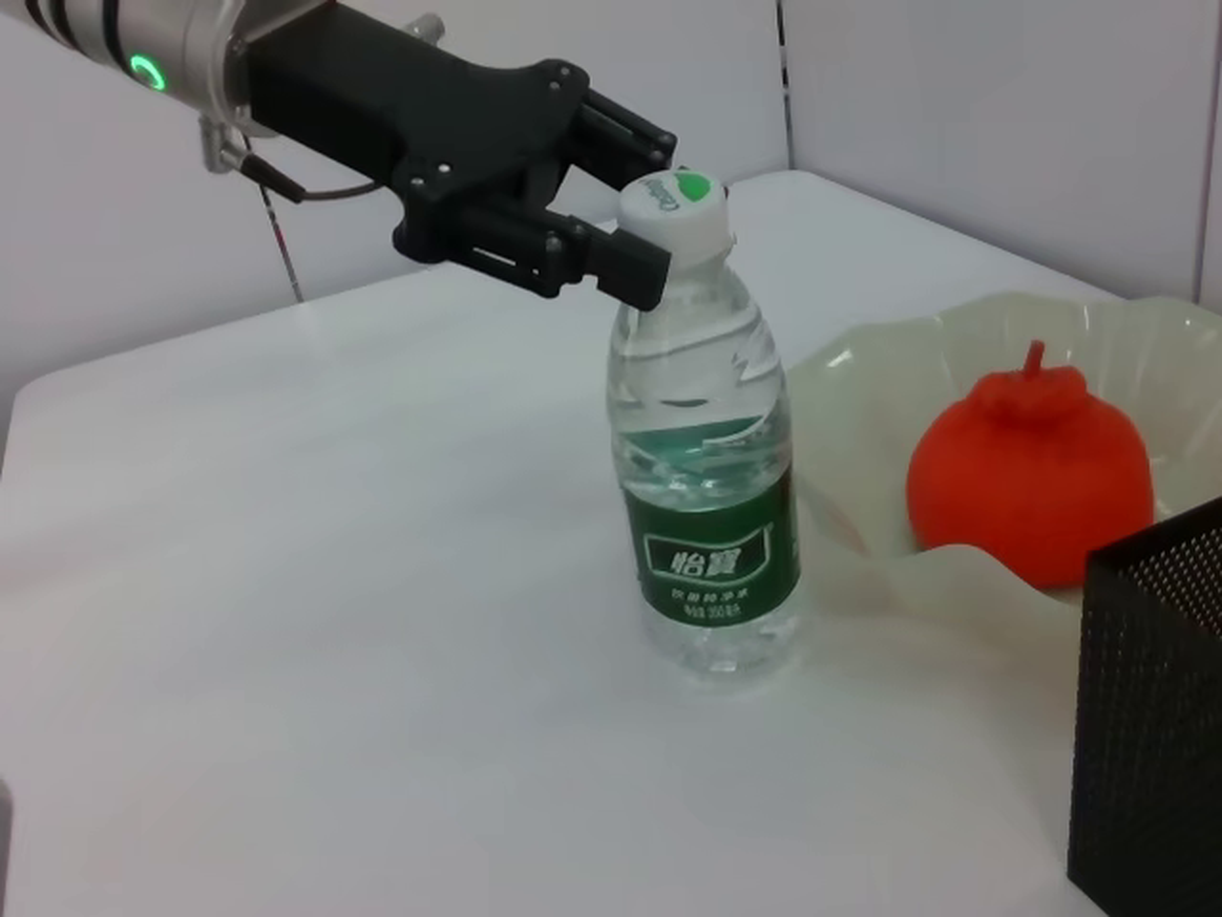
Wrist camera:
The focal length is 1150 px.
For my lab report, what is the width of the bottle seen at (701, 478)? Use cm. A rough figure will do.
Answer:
6 cm
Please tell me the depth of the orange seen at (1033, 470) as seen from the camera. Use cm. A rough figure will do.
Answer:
42 cm
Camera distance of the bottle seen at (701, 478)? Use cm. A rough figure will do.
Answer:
38 cm
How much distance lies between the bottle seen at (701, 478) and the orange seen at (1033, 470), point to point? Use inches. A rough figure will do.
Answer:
5 in
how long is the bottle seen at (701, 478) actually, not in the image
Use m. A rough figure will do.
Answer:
0.18 m
